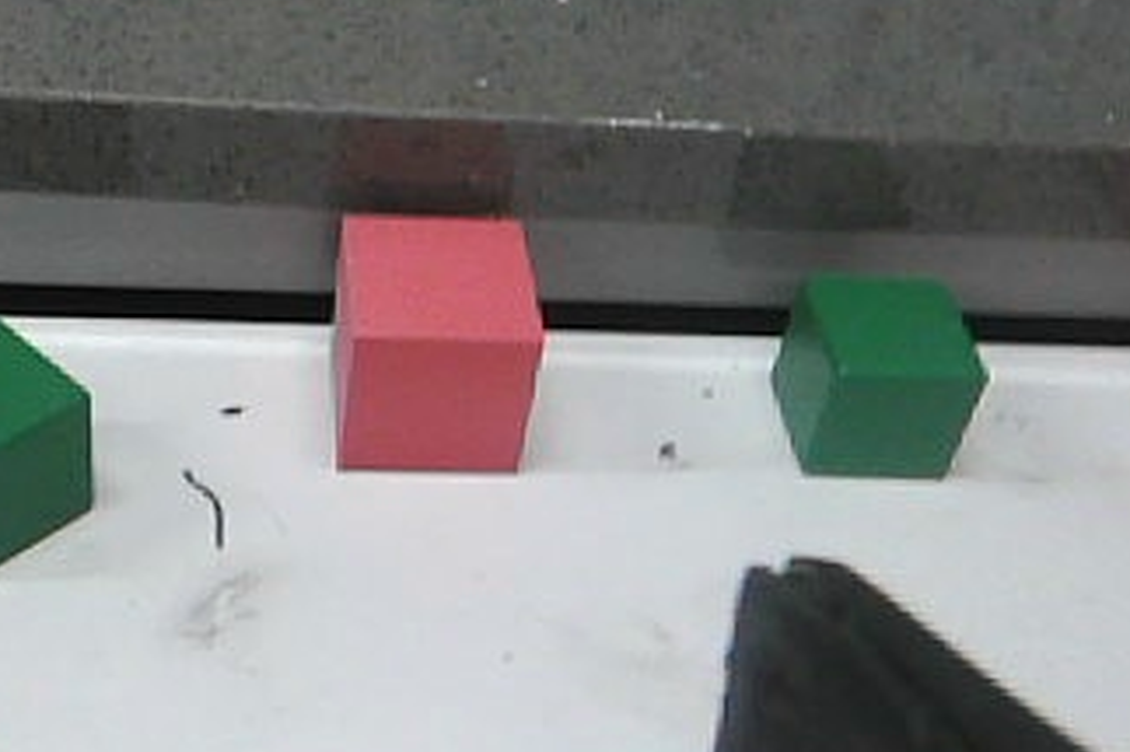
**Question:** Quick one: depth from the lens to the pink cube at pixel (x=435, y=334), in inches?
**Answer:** about 20.2 in

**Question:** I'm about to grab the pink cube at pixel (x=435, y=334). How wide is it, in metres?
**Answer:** about 0.063 m

